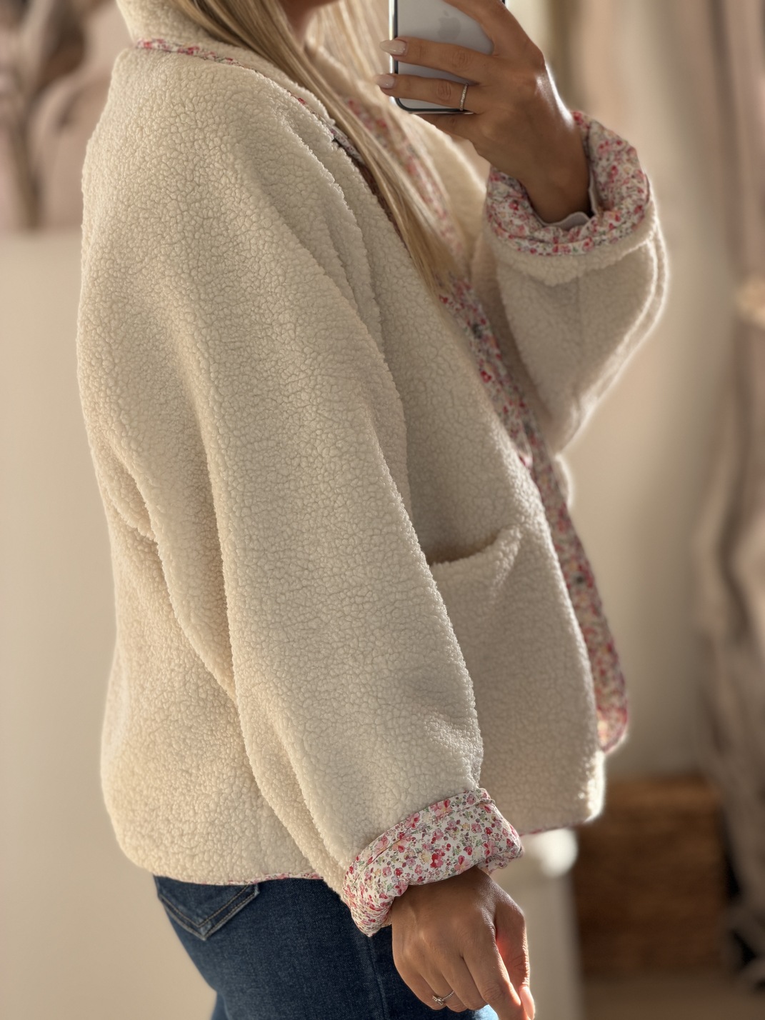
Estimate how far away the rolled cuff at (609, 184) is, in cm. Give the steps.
Opposite edges: (503, 240), (634, 148)
Actual size ≈ 10.8 cm
Apparent size = √((634 - 503)² + (240 - 148)²) = 160 px
Focal length ≈ 2950 px
Depth = focal length · actual size / apparent size = 2950 · 10.8 / 160 = 199.1 cm
